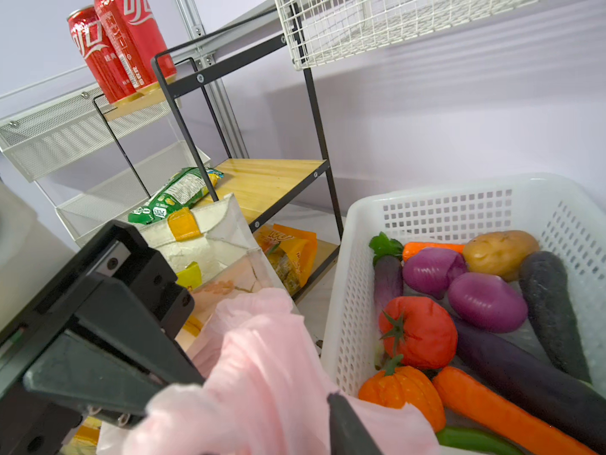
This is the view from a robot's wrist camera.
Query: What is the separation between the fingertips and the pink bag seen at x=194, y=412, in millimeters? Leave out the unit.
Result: 28
